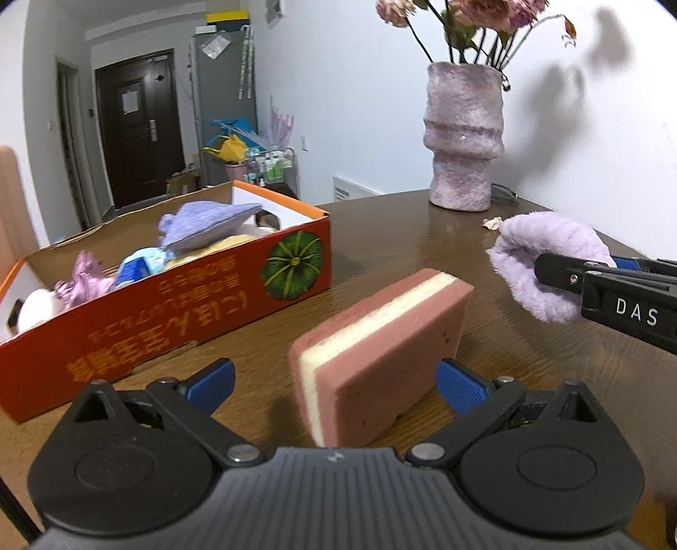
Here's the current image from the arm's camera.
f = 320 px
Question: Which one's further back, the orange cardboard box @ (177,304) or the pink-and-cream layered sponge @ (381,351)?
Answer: orange cardboard box

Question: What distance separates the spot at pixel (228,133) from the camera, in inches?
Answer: 88.3

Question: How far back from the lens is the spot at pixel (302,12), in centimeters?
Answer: 120.9

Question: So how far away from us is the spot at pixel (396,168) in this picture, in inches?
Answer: 39.5

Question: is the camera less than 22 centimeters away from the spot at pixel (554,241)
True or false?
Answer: true

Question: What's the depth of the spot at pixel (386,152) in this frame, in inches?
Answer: 40.2

